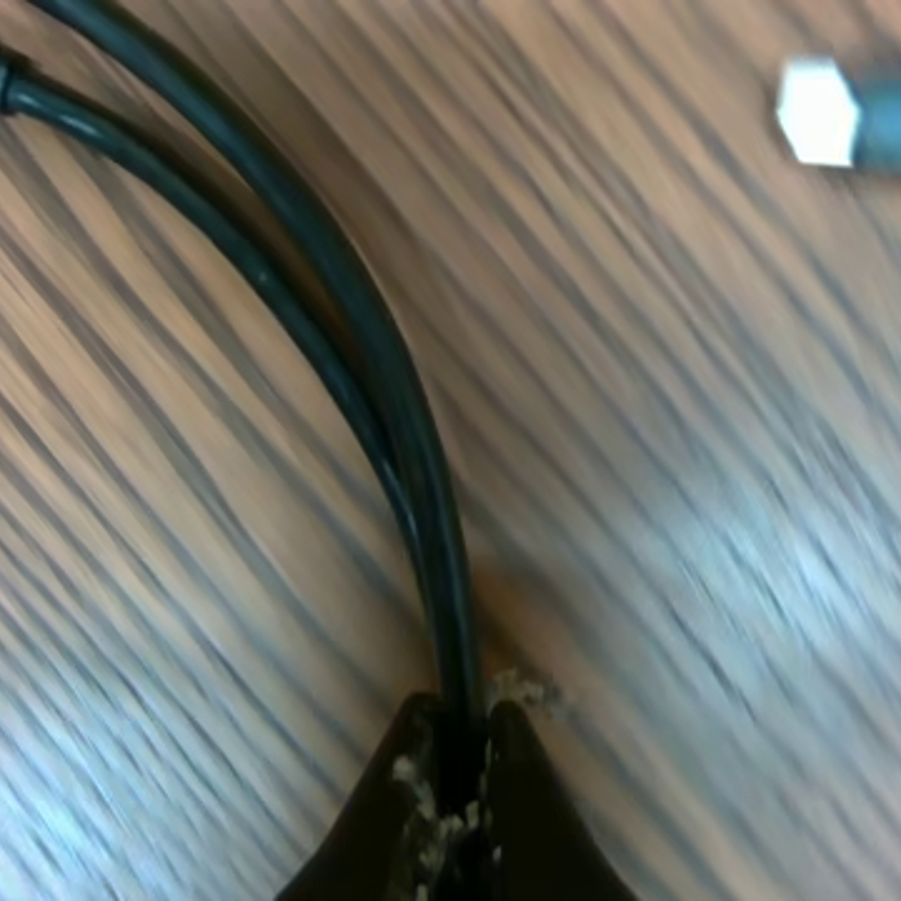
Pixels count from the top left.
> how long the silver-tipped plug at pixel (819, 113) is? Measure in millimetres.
Around 13mm long.
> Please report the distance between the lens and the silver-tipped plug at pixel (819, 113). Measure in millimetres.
Depth: 93mm.
